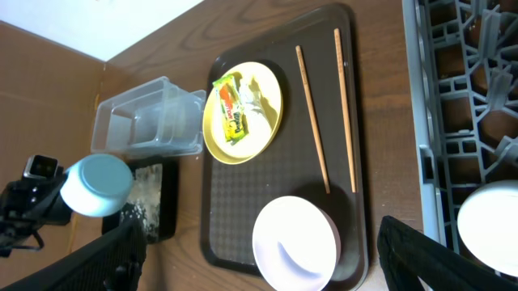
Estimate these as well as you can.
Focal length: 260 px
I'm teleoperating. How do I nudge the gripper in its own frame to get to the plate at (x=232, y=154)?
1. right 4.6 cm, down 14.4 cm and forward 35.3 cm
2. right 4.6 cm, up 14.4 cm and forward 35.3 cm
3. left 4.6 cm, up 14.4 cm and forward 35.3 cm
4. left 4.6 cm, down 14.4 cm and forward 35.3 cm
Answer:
4
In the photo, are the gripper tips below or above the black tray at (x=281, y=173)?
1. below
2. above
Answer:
1
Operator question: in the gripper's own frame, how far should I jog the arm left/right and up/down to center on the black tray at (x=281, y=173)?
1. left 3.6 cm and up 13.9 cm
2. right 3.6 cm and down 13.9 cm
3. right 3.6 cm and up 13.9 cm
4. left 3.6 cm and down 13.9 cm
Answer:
2
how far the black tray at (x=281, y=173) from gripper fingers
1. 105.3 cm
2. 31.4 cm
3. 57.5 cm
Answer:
2
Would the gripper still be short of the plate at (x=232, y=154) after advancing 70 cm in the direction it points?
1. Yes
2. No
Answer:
2
